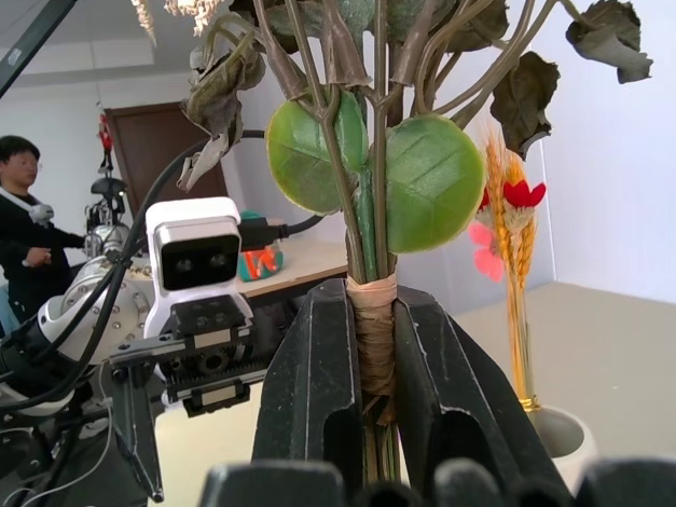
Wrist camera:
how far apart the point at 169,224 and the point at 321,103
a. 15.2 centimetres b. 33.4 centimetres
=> a
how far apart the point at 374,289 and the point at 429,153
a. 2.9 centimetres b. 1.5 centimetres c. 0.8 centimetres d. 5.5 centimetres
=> a
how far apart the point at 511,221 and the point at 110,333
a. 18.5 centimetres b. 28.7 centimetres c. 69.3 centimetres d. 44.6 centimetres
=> b
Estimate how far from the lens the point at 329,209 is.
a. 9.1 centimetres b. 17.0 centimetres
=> a
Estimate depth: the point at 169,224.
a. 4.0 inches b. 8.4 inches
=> b
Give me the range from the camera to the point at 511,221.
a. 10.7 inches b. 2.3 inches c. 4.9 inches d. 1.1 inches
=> a
